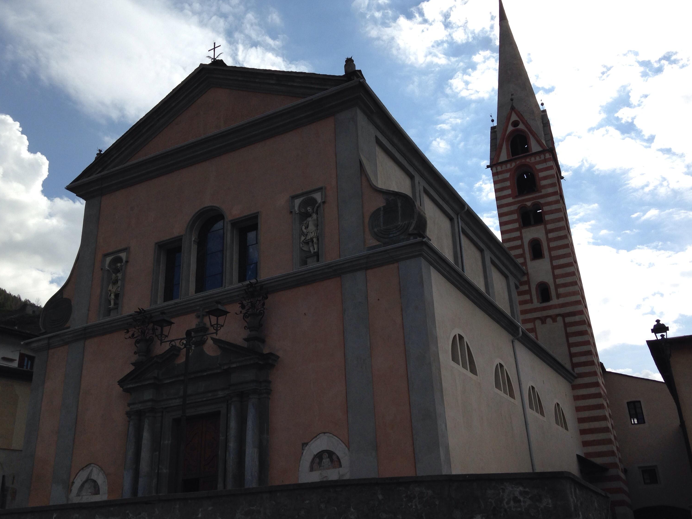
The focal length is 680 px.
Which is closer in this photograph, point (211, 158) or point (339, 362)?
point (339, 362)

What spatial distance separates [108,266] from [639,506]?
73.2ft

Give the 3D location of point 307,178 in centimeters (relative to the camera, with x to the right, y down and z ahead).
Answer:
(-94, -197, 1657)

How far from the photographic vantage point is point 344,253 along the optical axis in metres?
15.2

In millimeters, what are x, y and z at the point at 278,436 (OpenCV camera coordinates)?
(-1420, 3711, 14351)

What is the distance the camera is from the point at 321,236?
51.7 feet

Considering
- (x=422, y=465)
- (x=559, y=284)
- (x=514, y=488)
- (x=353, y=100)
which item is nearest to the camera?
(x=514, y=488)

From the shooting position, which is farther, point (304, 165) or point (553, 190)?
point (553, 190)

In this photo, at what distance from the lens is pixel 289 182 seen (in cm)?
1680

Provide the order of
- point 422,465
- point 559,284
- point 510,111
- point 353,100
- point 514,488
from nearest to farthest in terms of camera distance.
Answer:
point 514,488
point 422,465
point 353,100
point 559,284
point 510,111

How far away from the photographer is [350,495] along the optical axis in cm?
965

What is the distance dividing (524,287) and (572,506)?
21086mm

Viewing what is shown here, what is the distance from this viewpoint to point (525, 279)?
97.8ft

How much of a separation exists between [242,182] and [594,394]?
17707mm

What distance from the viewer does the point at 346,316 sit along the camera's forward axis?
14.5 meters

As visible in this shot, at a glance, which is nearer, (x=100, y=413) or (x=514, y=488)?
(x=514, y=488)

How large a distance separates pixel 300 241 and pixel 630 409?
2064 centimetres

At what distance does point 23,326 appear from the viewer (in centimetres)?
4368

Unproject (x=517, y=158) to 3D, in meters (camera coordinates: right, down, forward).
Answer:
(8.33, -4.92, 33.24)

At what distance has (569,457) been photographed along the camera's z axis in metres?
24.2

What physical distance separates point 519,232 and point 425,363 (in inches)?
766

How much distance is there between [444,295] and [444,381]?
2.13m

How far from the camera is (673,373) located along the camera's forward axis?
19561mm
